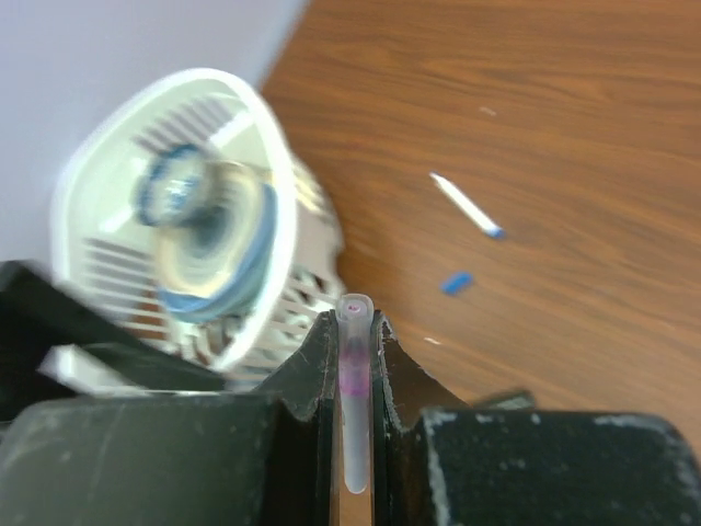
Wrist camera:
Query: Is point 587,299 or is point 390,80 the farther one from the camera?
a) point 390,80
b) point 587,299
Result: a
Query: how far between point 576,208 and point 587,299
a) 18 centimeters
b) 9 centimeters
Result: b
Query: Which object lies further away from the lens, point 492,147 or point 616,275?
a) point 492,147
b) point 616,275
Result: a
